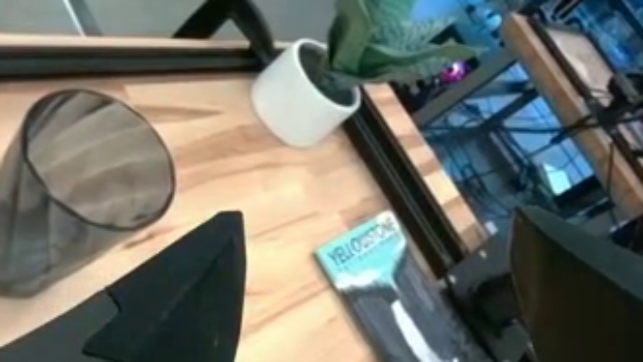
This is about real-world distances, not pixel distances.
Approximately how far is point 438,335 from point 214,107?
0.34 metres

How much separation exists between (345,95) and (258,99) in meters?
0.09

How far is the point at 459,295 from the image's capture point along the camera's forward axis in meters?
0.73

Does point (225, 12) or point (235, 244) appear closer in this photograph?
point (235, 244)

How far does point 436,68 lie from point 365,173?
194mm

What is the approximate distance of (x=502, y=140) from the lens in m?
3.11

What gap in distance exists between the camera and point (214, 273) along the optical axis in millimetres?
84

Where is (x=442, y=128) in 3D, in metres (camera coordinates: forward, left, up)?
(2.875, -0.555, 0.244)

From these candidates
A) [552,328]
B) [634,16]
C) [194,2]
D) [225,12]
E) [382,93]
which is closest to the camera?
[552,328]

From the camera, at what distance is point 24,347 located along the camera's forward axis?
2.47 inches

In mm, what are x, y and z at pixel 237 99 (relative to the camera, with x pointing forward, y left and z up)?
(656, 89, 86)

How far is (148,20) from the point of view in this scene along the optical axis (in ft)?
6.68

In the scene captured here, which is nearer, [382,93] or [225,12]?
[225,12]

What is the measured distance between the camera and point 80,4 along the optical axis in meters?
1.84

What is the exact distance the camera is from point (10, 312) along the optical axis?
14.82 inches

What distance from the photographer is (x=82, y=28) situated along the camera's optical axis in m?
1.79

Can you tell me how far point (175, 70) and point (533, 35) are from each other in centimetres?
166.3

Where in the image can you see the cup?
[72, 192]
